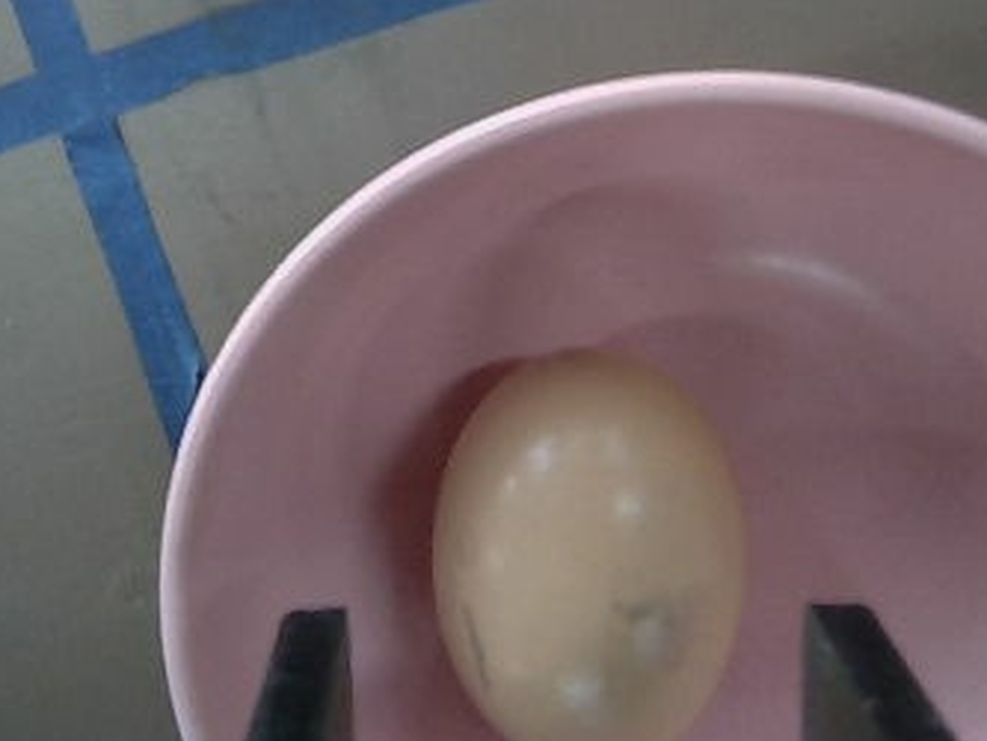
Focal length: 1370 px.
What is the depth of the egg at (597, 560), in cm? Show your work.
Actual span ≈ 4.2 cm
Edge pixels: (434, 560), (745, 560)
Apparent span = 745 - 434 = 311 px
Depth = focal length * actual span / apparent span = 1370 * 4.2 / 311 = 18.5 cm
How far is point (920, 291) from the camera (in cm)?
18.0
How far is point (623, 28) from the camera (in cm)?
19.9
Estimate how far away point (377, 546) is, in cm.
19.9
